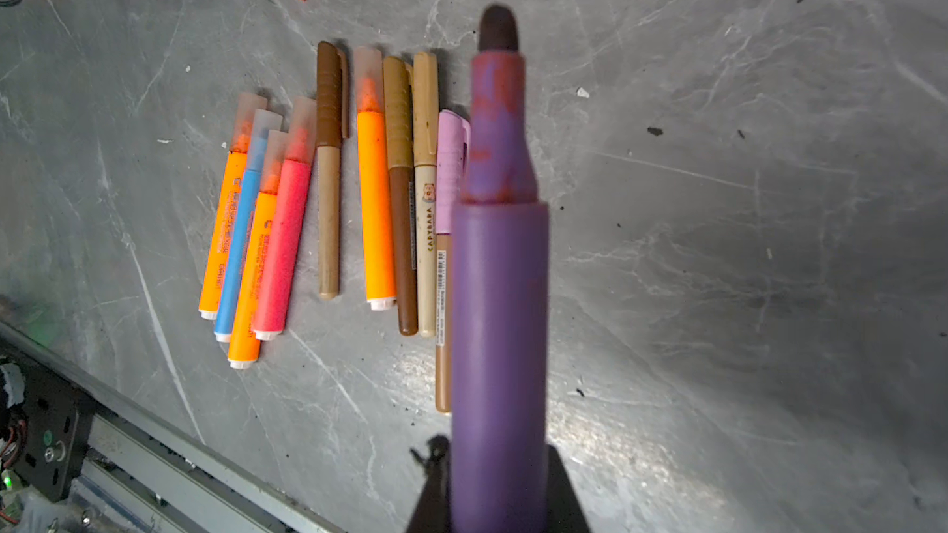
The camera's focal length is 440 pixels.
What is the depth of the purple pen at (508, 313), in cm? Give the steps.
True size ≈ 1.4 cm
Edges: (450, 313), (547, 314)
Size in pixels = √((547 - 450)² + (314 - 313)²) = 97 px
Depth = focal length × true size / size in pixels = 440 × 1.4 / 97 = 6.4 cm
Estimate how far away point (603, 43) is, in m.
0.20
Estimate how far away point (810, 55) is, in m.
0.17
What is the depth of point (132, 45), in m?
0.34
